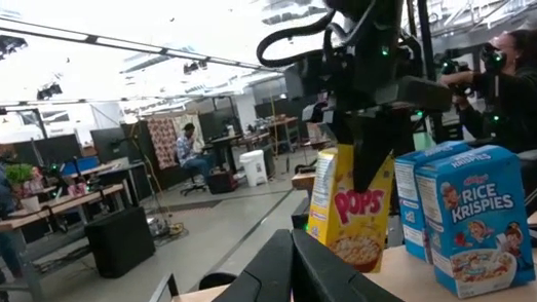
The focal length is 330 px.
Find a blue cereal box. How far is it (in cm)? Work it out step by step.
Position in the image: (469, 183)
Opposite edges: (464, 153), (491, 290)
Span in pixels = √((491 − 464)² + (290 − 153)²) = 140 px
True span ≈ 12.8 cm
Distance = focal length × true span ÷ span in pixels = 330 × 12.8 ÷ 140 = 30.2 cm
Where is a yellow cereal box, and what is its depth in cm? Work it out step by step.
Position in the image: (348, 214)
Opposite edges: (312, 202), (387, 213)
Span in pixels = √((387 − 312)² + (213 − 202)²) = 76 px
True span ≈ 7.7 cm
Distance = focal length × true span ÷ span in pixels = 330 × 7.7 ÷ 76 = 33.4 cm
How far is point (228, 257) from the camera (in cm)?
331.3
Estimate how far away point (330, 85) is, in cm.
31.5
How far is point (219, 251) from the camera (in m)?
3.52
